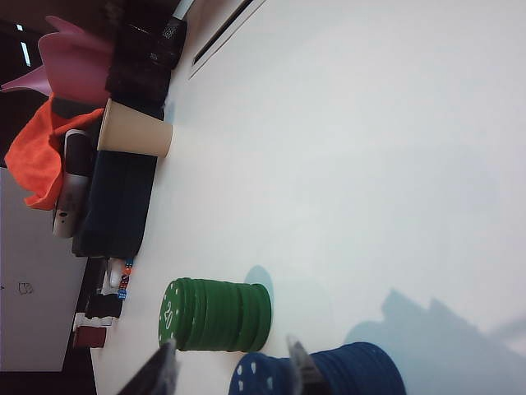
The side offset from the fingertips to the chip works out to 5 mm right.
The axial distance from the jaws to the chip is 9 mm.
For the fingers to point right at the chip, the wrist-cam view says move down.
